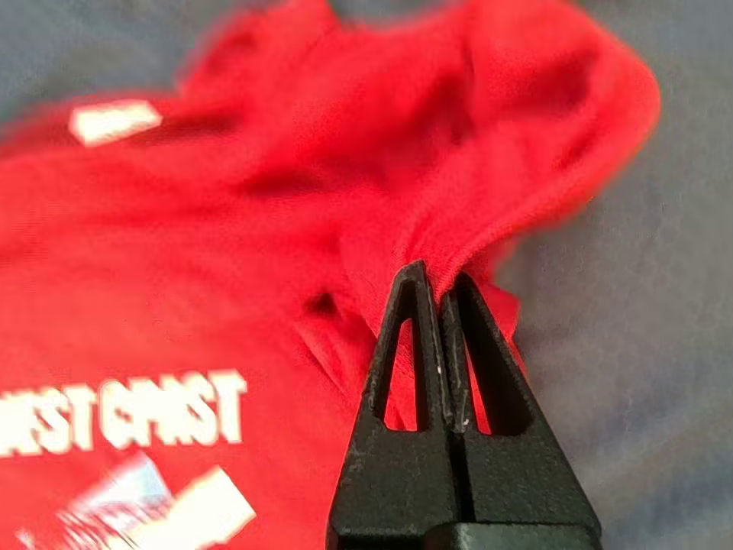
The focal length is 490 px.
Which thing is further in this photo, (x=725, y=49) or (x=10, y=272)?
(x=10, y=272)

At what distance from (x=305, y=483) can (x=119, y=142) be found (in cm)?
15.1

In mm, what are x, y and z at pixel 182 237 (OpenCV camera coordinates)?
(-72, -14, 195)

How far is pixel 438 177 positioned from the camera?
0.533ft

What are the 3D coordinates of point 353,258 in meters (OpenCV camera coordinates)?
(-0.004, -0.006, 0.176)

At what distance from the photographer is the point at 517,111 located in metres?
0.156

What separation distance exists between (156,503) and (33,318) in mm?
100

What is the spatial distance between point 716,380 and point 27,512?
30.8 centimetres

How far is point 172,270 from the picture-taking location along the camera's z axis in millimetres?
198

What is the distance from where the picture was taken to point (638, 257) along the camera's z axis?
17.8 centimetres

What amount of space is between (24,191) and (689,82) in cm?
25.1

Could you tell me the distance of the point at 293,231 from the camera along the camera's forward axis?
185mm

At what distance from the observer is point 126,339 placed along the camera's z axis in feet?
0.701

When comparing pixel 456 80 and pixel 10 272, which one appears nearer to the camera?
pixel 456 80

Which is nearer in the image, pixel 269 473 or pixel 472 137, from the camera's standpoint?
pixel 472 137

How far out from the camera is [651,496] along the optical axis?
17.9cm

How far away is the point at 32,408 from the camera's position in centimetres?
23.4

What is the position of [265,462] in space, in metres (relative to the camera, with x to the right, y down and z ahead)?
(-0.042, 0.078, 0.206)

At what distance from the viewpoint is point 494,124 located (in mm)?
159

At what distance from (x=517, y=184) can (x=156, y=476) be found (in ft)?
0.636

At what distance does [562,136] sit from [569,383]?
9.5 cm
